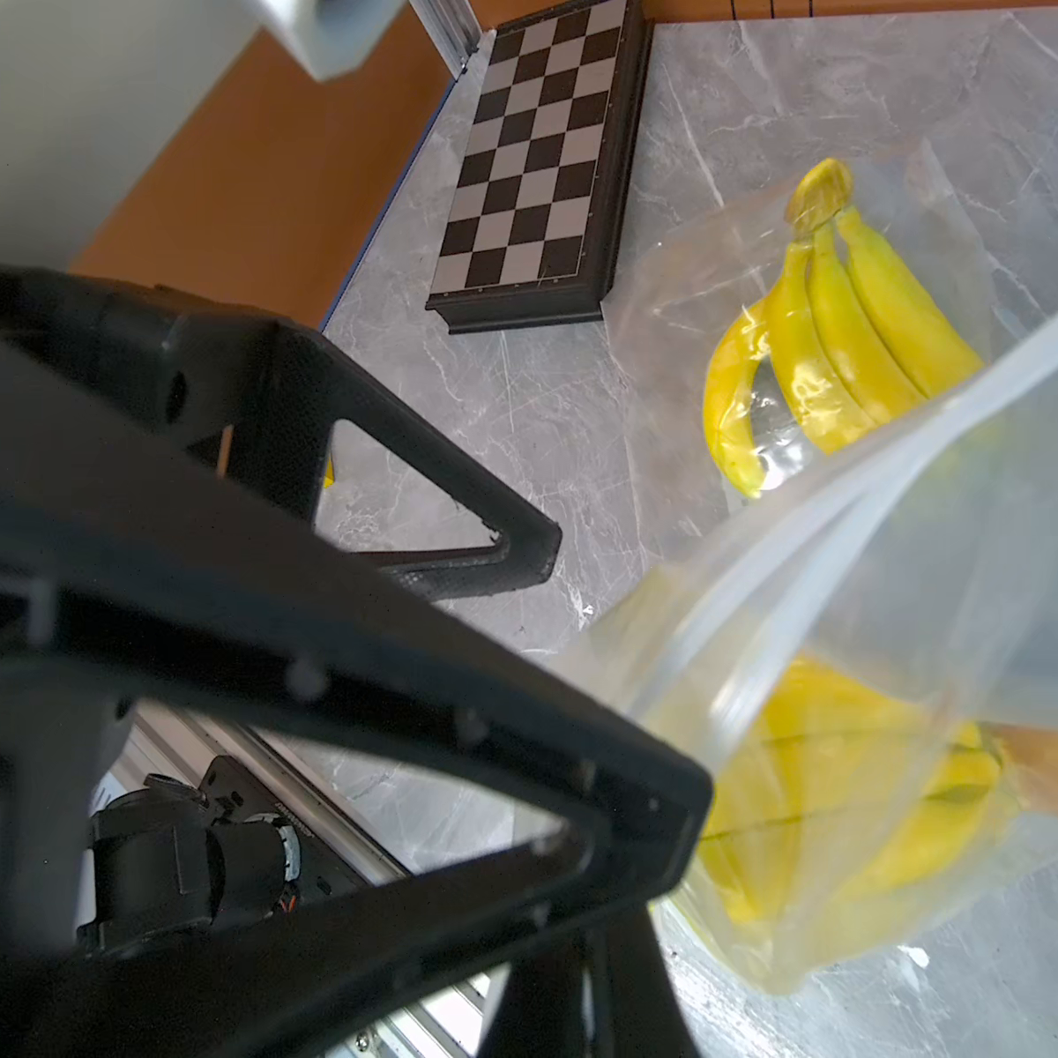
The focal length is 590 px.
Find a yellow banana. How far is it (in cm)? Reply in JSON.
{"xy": [740, 350], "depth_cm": 41.8}
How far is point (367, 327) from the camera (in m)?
0.61
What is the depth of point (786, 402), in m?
0.40
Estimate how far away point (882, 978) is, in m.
0.30
